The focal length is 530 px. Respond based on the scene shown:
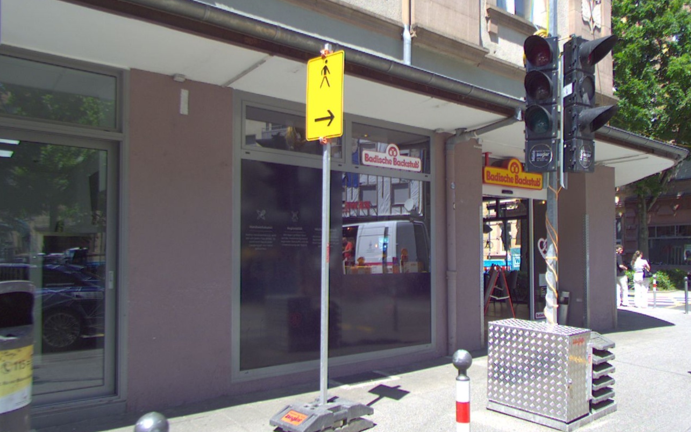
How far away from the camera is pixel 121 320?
471 cm

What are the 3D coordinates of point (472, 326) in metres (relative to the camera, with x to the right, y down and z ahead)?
(2.18, 1.82, 9.02)

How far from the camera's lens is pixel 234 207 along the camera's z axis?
5.40m

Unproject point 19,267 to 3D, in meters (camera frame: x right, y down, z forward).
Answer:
(-2.96, 0.45, 4.96)

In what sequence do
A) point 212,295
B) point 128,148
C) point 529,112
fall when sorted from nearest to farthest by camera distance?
1. point 529,112
2. point 128,148
3. point 212,295

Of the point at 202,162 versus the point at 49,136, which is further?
the point at 202,162

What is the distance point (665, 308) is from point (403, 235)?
11313mm

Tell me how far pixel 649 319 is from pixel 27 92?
11917 millimetres

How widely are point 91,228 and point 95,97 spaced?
1084 millimetres

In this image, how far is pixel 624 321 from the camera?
422 inches

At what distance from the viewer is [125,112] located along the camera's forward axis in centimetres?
485

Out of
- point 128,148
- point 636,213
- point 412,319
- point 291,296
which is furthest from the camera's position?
point 636,213

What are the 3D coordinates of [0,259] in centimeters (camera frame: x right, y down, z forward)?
(-306, 37, 486)

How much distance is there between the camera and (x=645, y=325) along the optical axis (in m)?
10.1

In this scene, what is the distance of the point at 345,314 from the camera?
6.12 m

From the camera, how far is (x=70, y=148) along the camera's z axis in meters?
4.68

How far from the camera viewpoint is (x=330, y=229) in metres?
20.9

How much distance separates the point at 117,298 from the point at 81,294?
28 cm

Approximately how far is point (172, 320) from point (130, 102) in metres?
1.92

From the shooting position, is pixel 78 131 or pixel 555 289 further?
pixel 555 289

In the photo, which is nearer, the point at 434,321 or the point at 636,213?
the point at 434,321

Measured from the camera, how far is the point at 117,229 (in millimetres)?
4741

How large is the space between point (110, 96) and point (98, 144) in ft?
1.44
